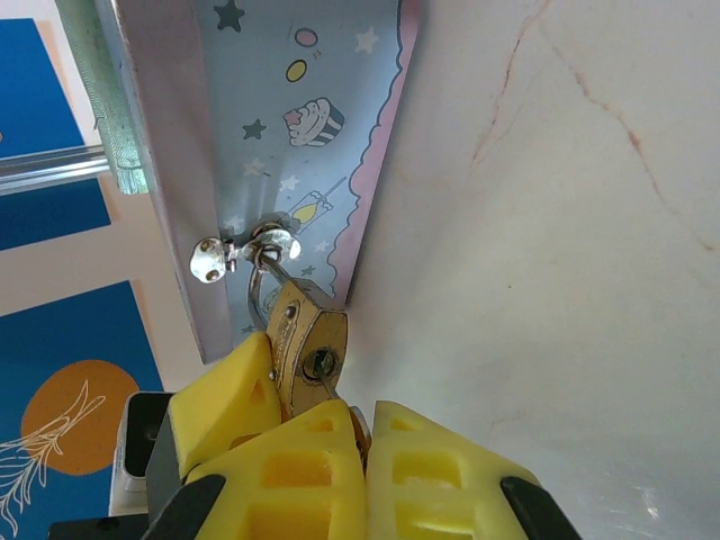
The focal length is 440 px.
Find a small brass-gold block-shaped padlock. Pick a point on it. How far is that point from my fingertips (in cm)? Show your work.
Where the fingertips would meet: at (364, 428), depth ≈ 9.4 cm
Small brass-gold block-shaped padlock: at (306, 326), depth ≈ 10.9 cm
Forward = object depth − fingertip depth = 10.9 − 9.4 = 1.5 cm
Right of the fingertips ≈ -1.4 cm
Down from the fingertips ≈ -2.0 cm
Total distance = √(forward² + right² + down²) = √(1.5² + (-1.4)² + (-2.0)²) = 2.9 cm
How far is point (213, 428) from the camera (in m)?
0.107
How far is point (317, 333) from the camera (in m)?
0.110
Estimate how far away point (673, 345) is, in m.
0.089
